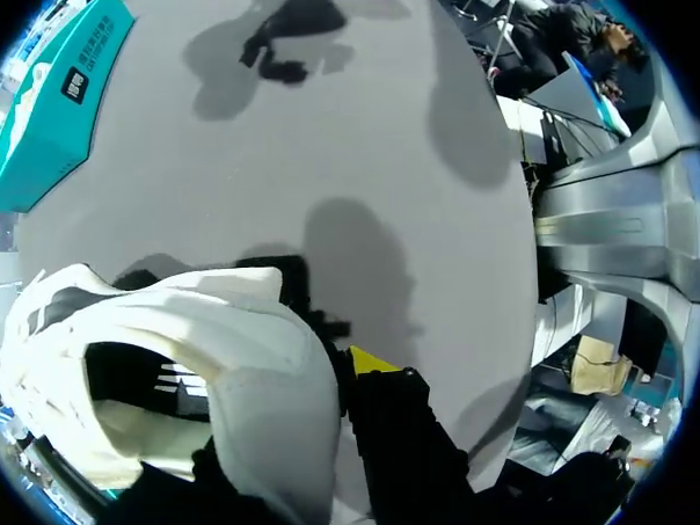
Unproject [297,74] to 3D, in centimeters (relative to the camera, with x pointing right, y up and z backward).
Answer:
(-5.7, 21.3, -21.4)

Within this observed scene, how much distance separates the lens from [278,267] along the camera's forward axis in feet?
0.737

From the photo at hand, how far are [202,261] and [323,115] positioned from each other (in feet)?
0.639

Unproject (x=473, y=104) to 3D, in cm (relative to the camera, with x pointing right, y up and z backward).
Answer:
(16.8, 20.9, -24.8)

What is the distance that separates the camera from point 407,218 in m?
0.241

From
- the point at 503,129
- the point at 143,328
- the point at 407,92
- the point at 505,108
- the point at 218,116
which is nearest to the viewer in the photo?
the point at 143,328

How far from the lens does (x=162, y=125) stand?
192 millimetres

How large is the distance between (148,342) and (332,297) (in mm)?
178

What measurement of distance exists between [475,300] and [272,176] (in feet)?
0.850

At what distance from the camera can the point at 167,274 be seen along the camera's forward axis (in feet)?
0.678

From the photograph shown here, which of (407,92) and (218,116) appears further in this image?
(407,92)

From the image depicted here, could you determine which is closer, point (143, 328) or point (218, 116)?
point (143, 328)

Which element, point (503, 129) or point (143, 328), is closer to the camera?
point (143, 328)

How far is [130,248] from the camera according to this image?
0.643 feet

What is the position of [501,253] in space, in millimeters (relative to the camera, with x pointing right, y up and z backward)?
(187, 11, -262)

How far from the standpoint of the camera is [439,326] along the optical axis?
0.253 meters

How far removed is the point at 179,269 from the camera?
0.209 m

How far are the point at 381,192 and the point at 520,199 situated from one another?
202mm

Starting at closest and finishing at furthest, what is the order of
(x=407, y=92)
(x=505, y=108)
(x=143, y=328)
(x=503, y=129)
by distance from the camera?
(x=143, y=328) → (x=407, y=92) → (x=503, y=129) → (x=505, y=108)

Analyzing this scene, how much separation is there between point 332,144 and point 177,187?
0.169 m

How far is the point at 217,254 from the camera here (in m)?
0.215

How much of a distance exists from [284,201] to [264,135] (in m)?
0.075

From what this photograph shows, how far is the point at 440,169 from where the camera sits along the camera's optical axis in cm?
24.4
